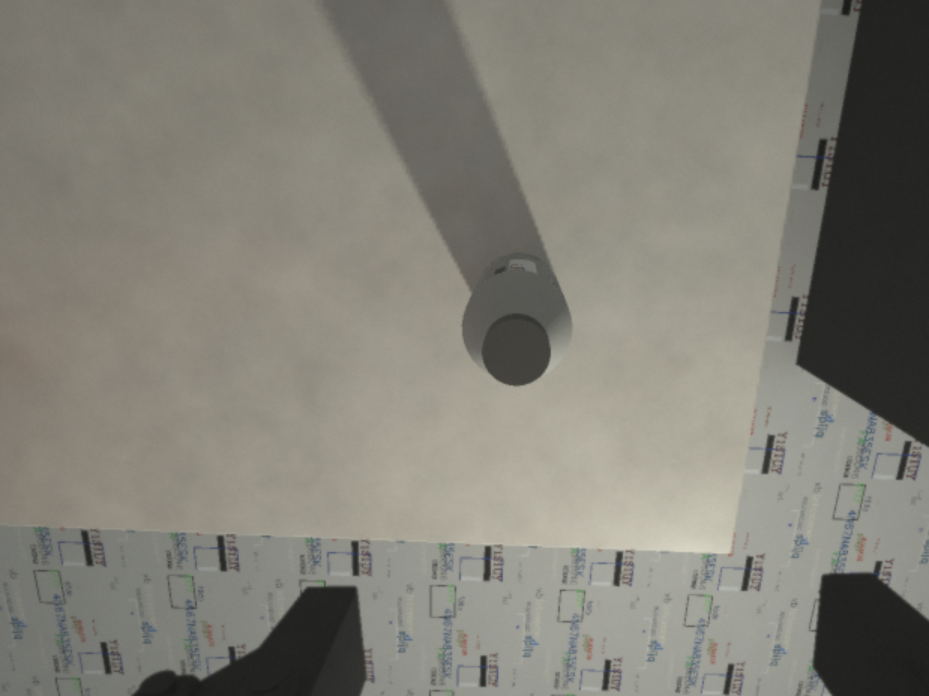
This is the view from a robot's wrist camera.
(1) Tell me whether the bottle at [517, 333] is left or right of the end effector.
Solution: left
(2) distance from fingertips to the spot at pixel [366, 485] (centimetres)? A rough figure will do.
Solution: 36
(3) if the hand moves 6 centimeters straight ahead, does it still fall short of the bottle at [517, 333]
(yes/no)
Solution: yes
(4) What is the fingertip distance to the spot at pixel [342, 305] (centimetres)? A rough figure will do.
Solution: 34
